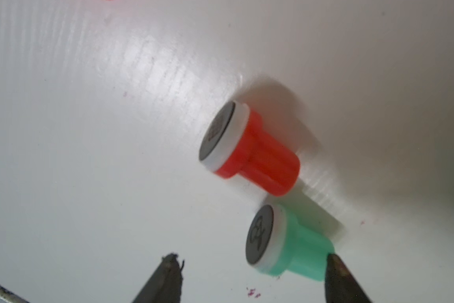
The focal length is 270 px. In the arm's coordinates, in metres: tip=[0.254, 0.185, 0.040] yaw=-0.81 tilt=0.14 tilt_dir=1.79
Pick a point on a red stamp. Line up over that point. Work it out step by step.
Red stamp: at (250, 151)
Where the gripper would land: (258, 239)
Offset right in the picture ≈ -0.003 m
Offset up in the picture ≈ 0.039 m
Picture right, in the arm's axes = (cos(yaw), sin(yaw)) = (cos(-0.81), sin(-0.81)) = (0.689, -0.724)
Picture up, in the arm's axes = (-sin(yaw), cos(yaw)) = (0.724, 0.689)
Move = offset right × picture right + offset up × picture up = -0.003 × (0.689, -0.724) + 0.039 × (0.724, 0.689) = (0.026, 0.029) m
Target = tip + move = (0.254, 0.185) + (0.026, 0.029) = (0.280, 0.214) m
Distance to move = √(0.026² + 0.029²) = 0.039 m
Lined up before moving (within 0.02 m)? 0.039 ≥ 0.02, so no
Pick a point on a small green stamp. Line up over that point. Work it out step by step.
Small green stamp: at (290, 242)
Where the gripper would land: (258, 239)
Offset right in the picture ≈ 0.013 m
Offset up in the picture ≈ 0.002 m
Picture right, in the arm's axes = (cos(yaw), sin(yaw)) = (cos(-0.81), sin(-0.81)) = (0.689, -0.724)
Picture up, in the arm's axes = (-sin(yaw), cos(yaw)) = (0.724, 0.689)
Move = offset right × picture right + offset up × picture up = 0.013 × (0.689, -0.724) + 0.002 × (0.724, 0.689) = (0.010, -0.008) m
Target = tip + move = (0.254, 0.185) + (0.010, -0.008) = (0.264, 0.177) m
Distance to move = √(0.010² + (-0.008)²) = 0.013 m
Lined up before moving (within 0.02 m)? 0.013 < 0.02, so yes
